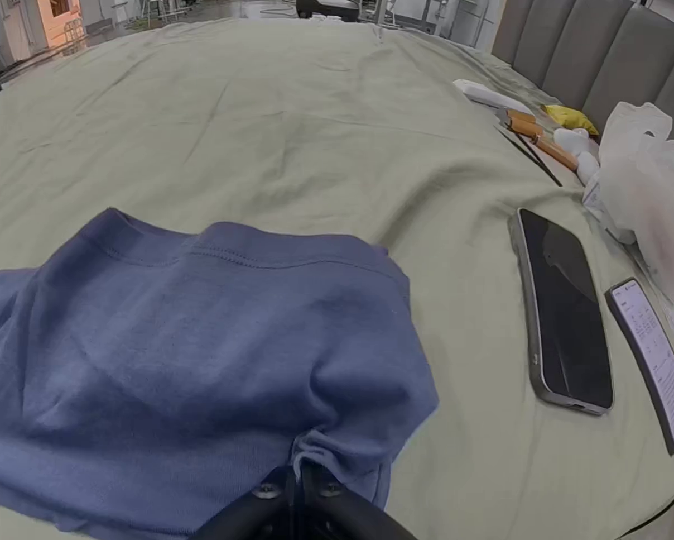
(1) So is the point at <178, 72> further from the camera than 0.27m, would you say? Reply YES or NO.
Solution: YES
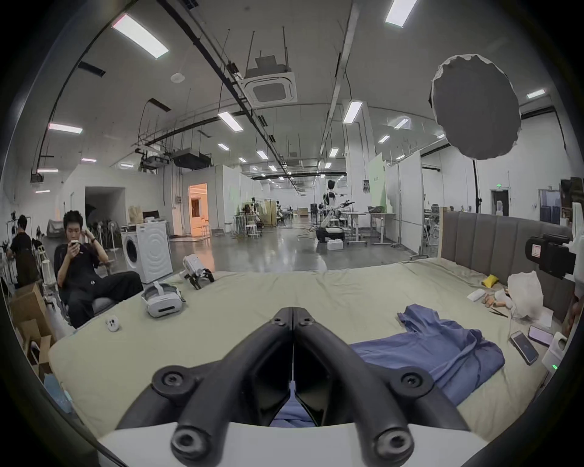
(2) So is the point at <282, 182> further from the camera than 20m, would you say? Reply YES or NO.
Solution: NO
